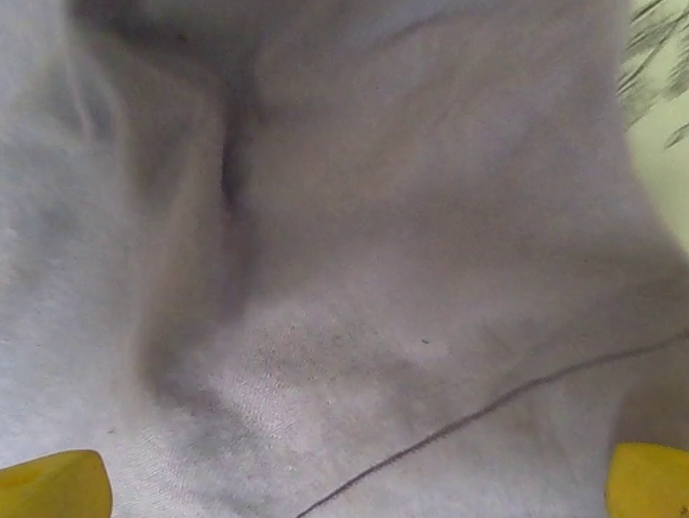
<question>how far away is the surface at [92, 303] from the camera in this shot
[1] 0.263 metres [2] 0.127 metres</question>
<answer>[2] 0.127 metres</answer>
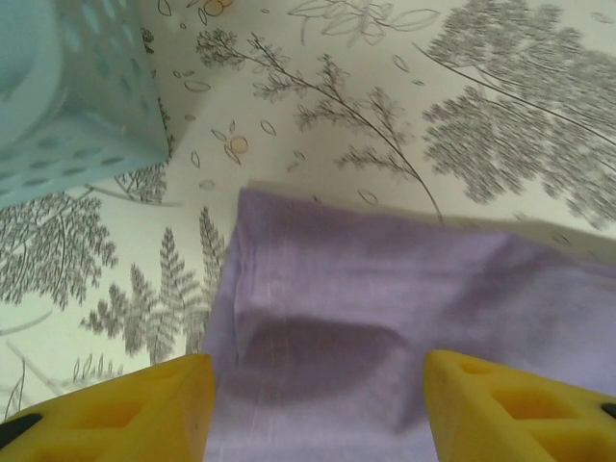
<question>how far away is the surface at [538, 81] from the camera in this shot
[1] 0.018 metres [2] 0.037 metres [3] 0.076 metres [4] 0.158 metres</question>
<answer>[4] 0.158 metres</answer>
